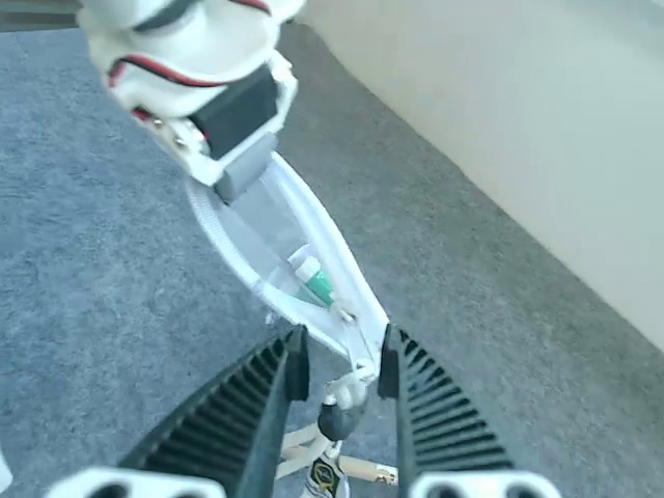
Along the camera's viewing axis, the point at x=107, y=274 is 34.8 cm out.
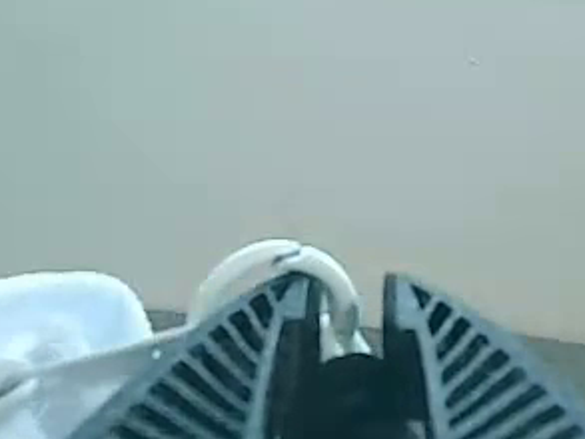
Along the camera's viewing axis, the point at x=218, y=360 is 10.8 cm out.
